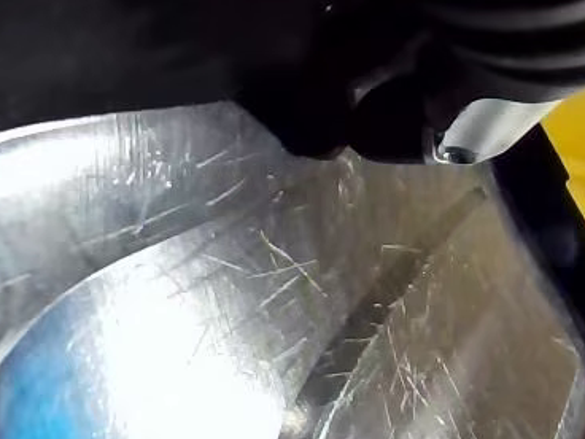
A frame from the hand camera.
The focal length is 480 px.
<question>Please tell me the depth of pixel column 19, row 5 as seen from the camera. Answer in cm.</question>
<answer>6.7</answer>
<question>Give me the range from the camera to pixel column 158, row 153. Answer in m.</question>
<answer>0.094</answer>
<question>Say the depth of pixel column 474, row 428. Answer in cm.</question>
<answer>14.1</answer>
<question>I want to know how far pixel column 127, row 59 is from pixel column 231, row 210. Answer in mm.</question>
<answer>38</answer>
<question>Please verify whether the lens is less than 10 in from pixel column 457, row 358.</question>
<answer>Yes</answer>
